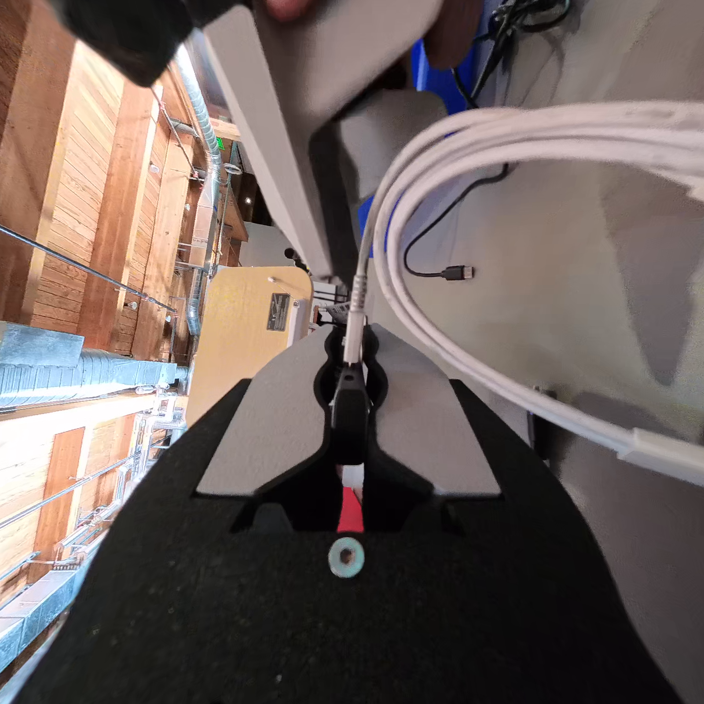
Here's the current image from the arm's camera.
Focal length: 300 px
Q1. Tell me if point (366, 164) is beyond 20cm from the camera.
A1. No.

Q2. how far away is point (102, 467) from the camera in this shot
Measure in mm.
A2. 4463

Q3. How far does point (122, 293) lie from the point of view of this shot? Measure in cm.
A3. 379.2

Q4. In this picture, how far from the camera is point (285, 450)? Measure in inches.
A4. 2.8

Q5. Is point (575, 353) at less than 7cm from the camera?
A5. No.

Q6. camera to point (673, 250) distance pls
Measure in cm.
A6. 9.8

